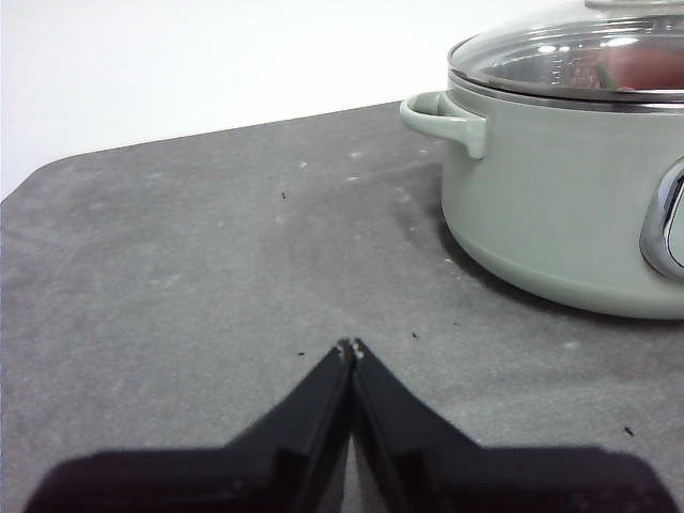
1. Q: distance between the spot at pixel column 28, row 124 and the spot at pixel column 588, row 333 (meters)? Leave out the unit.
0.764
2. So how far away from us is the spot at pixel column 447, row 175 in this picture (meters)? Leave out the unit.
0.345
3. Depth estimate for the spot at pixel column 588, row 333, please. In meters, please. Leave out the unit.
0.294
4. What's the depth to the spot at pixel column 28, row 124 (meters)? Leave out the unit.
0.698
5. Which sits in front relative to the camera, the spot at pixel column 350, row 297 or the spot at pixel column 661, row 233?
spot at pixel column 661, row 233
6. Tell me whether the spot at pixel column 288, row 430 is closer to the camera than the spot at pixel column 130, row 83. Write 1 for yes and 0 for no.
1
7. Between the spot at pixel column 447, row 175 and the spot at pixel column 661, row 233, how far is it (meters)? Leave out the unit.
0.142
